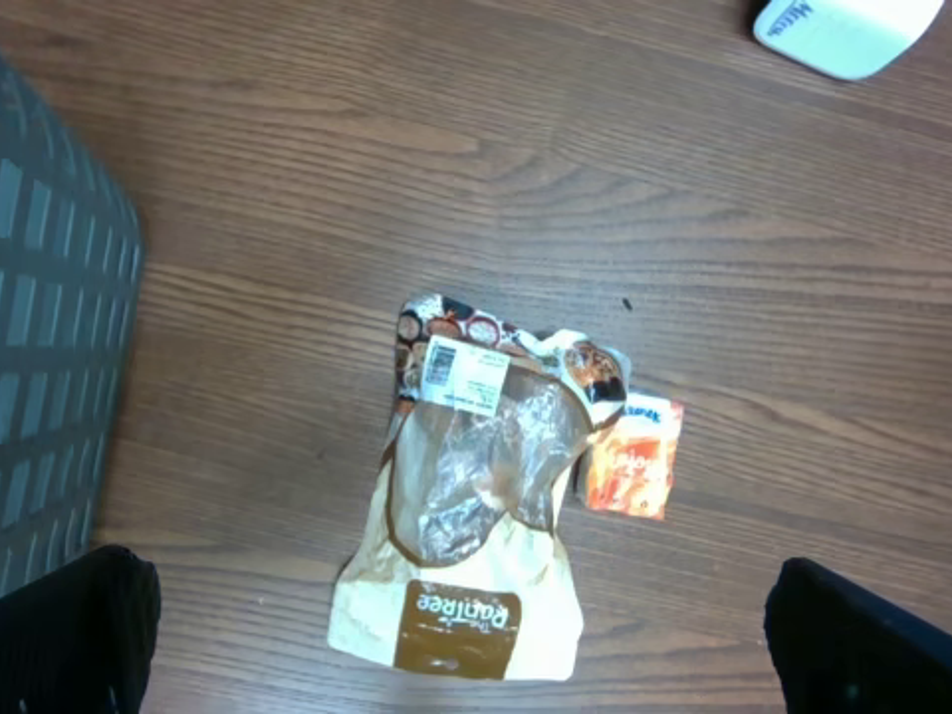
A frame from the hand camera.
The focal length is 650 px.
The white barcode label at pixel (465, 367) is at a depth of 37.9 centimetres.
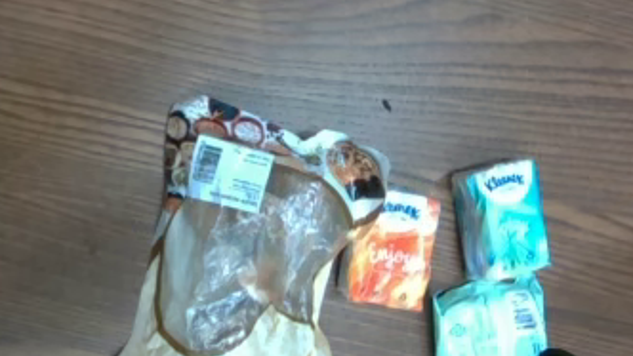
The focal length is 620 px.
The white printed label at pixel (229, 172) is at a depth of 37.7 centimetres.
